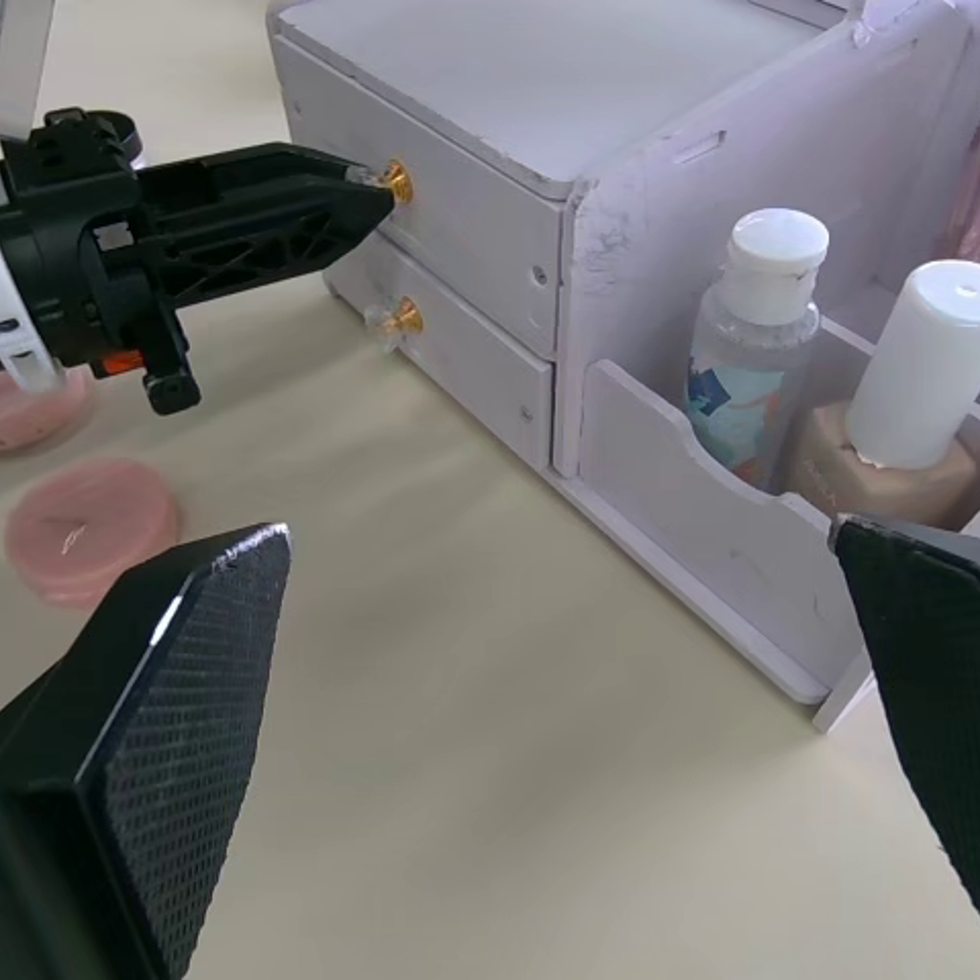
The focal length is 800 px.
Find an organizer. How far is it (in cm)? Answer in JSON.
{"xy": [582, 143], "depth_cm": 20.9}
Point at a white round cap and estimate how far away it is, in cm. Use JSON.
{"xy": [778, 246], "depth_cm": 19.4}
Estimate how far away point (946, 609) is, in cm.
7.8
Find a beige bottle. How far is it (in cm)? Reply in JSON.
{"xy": [883, 454], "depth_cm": 19.3}
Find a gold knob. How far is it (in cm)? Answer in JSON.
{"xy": [397, 182], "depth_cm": 24.8}
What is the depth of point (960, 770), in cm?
7.6
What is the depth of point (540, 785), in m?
0.215
